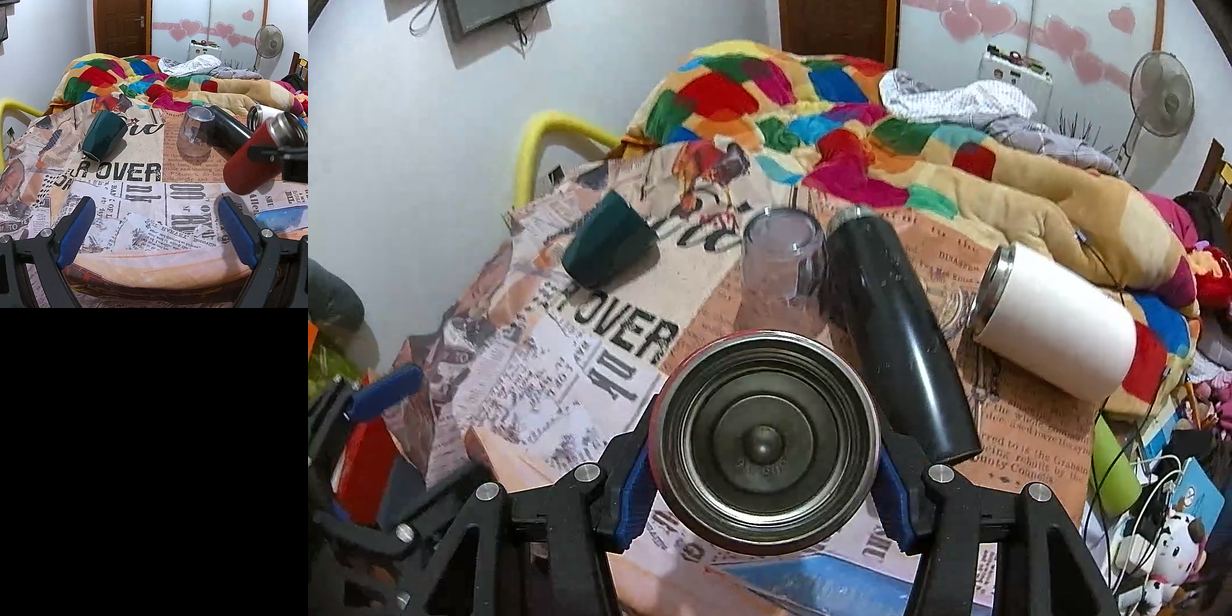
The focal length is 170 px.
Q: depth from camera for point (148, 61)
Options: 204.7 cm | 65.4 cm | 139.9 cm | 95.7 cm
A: 95.7 cm
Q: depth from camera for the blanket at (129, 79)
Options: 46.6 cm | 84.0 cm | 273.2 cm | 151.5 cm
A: 84.0 cm
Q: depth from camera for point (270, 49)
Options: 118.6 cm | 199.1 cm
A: 118.6 cm
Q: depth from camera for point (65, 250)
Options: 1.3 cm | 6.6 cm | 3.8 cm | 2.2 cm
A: 6.6 cm
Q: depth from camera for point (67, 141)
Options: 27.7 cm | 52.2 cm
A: 52.2 cm
